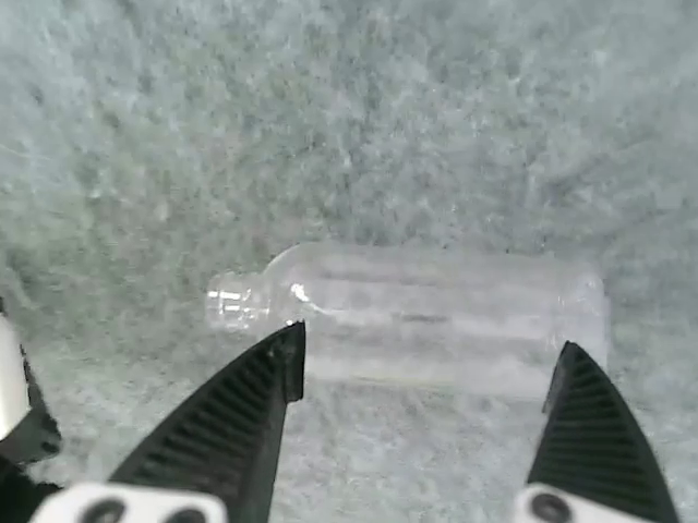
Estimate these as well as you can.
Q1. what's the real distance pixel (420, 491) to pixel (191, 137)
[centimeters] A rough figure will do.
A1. Roughly 18 centimeters.

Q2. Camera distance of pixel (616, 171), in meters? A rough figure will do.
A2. Roughly 0.15 meters.

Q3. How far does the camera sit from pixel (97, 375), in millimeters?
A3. Roughly 213 millimeters.

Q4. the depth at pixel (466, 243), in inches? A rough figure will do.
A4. Roughly 7 inches.

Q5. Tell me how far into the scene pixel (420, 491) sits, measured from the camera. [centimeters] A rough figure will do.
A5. Roughly 22 centimeters.

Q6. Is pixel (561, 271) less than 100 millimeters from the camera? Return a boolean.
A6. False

